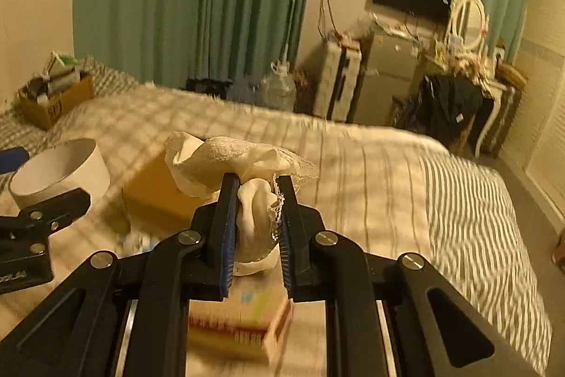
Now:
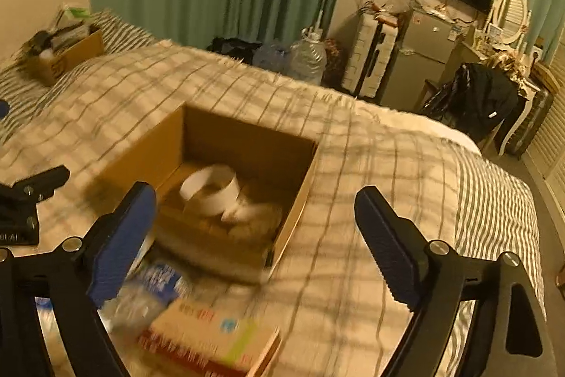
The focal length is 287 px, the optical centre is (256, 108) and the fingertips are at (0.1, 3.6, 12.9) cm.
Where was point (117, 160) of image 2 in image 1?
[125, 186]
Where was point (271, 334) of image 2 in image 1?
[282, 299]
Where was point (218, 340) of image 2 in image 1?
[240, 309]
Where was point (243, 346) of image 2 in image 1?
[262, 310]
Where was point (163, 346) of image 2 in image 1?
[195, 321]
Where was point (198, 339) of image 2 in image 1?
[223, 311]
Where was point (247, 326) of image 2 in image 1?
[262, 295]
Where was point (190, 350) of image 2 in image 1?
[218, 321]
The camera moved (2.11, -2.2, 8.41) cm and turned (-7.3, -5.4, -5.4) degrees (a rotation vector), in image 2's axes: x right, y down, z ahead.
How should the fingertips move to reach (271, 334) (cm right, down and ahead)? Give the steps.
In image 1: (282, 299)
Lens distortion: too large to triangulate
Estimated depth ~ 17.8 cm
Right of the camera ~ 1.2 cm
Down from the camera ~ 18.2 cm
From the fingertips = (right, down, depth) - fingertips = (1.2, 18.2, 17.8) - (0.1, 3.6, 12.9) = (1.1, 14.6, 4.9) cm
Between the fingers? no
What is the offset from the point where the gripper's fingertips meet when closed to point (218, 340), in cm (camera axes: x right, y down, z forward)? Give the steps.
In image 1: (240, 309)
Lens distortion: too large to triangulate
Estimated depth ~ 17.5 cm
Right of the camera ~ -3.1 cm
Down from the camera ~ 18.9 cm
From the fingertips = (right, down, depth) - fingertips = (-3.1, 18.9, 17.5) - (0.1, 3.6, 12.9) = (-3.2, 15.3, 4.6) cm
Between the fingers? no
